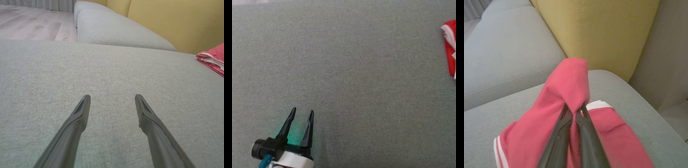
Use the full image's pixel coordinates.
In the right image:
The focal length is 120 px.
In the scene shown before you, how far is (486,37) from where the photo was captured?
27.58 inches

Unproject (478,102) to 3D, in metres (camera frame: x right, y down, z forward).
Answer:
(-0.367, 0.071, 0.406)

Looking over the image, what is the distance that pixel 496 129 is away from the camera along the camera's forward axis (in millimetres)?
239

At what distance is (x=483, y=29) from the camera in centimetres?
84.3

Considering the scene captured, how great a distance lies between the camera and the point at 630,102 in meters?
0.270

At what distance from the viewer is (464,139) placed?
0.230 metres

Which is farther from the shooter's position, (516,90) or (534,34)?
(534,34)

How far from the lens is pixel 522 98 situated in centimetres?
30.8

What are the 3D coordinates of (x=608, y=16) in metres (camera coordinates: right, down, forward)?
(0.093, -0.195, 0.348)

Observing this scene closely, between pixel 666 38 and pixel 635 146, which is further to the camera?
pixel 666 38

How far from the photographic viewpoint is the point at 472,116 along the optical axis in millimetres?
283

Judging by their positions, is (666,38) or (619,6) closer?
(619,6)

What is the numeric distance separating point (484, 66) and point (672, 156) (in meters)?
0.655

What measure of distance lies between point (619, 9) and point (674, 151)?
1.205ft

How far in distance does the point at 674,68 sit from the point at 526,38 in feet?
2.232

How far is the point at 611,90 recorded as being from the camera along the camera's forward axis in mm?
301

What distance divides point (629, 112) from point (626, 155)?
102 millimetres
